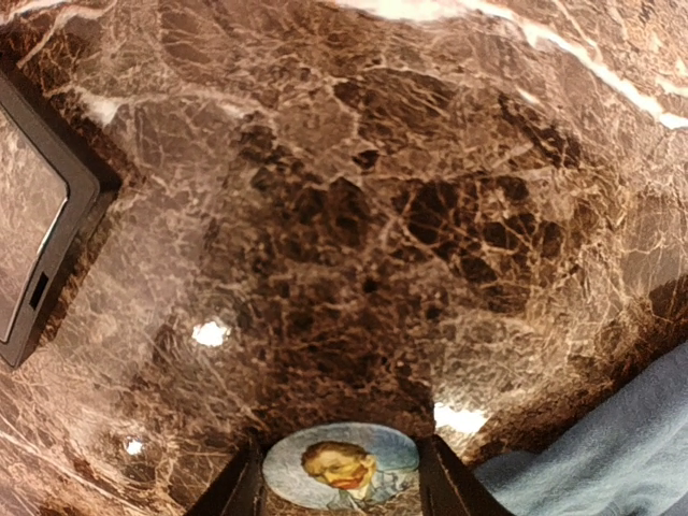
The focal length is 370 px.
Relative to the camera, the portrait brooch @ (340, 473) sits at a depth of 0.090 m.
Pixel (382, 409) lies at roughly 0.089 m from the camera.
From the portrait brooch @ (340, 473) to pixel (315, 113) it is 0.090 m.
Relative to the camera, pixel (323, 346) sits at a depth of 0.083 m.
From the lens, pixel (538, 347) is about 0.084 m away.
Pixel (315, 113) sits 0.069 m from the camera.
